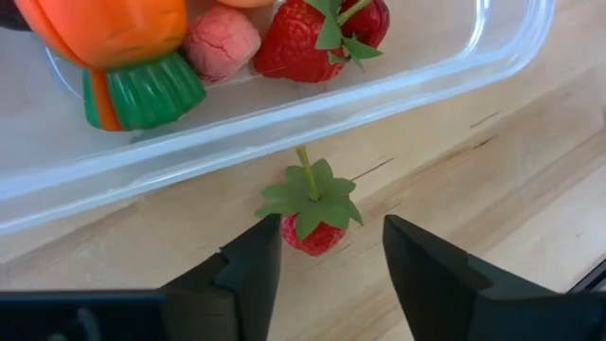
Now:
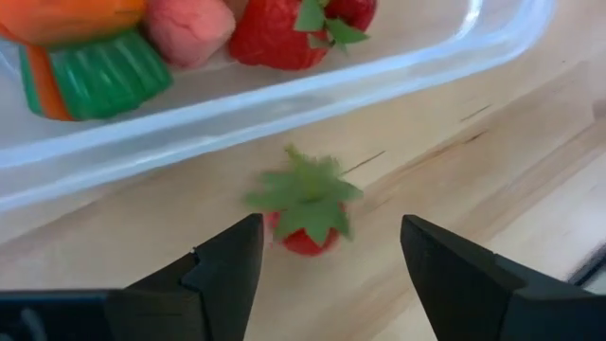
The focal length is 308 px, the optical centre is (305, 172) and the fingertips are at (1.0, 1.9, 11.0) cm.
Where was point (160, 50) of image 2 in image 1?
[195, 68]
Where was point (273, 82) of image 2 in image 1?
[293, 94]
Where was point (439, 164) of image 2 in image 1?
[450, 168]
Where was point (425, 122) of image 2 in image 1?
[436, 129]
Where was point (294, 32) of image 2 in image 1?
[314, 50]
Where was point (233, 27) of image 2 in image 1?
[259, 45]
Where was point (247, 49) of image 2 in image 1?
[271, 65]
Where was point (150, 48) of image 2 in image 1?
[187, 66]
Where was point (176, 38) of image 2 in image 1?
[210, 57]
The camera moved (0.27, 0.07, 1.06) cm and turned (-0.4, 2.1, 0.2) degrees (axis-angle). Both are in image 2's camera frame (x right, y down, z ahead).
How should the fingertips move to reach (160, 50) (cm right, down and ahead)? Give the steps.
Match in image 1: (195, 68)
Lens distortion: small
With the camera's turn undone = (195, 68) rotated by (0.4, -2.1, -0.2) degrees = (181, 65)
Shift in x = 181 - 160 = 21 px
Pixels from centre = 181 - 305 = -124 px
Depth = (focal length * move right - pixels from centre * move ahead) / shift = (308 * 0.27 - (-124) * 1.06) / 21 = (83.16 - (-131.44)) / 21 = 214.6 / 21 = 10.2 cm
Right of the camera = (x - centre x) * depth / focal length = (160 - 305) * 10.2 / 308 = -4.8 cm
Down from the camera = (y - centre y) * depth / focal length = (50 - 172) * 10.2 / 308 = -4.0 cm
Offset = (right, down, depth) - fingertips = (-4.8, -4.0, 10.2) - (1.0, 1.9, 11.0) = (-5.8, -5.9, -0.8) cm
Is that point where the fingertips would close? no
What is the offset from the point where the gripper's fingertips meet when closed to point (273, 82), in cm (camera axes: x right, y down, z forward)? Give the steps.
Match in image 1: (293, 94)
Lens distortion: small, but the parallax is too slight for a reliable depth
Depth by eye ~ 12.1 cm
Right of the camera = (x - centre x) * depth / focal length = (273 - 305) * 12.1 / 308 = -1.3 cm
Down from the camera = (y - centre y) * depth / focal length = (82 - 172) * 12.1 / 308 = -3.5 cm
Offset = (right, down, depth) - fingertips = (-1.3, -3.5, 12.1) - (1.0, 1.9, 11.0) = (-2.3, -5.4, 1.1) cm
Is that point where the fingertips would close? no
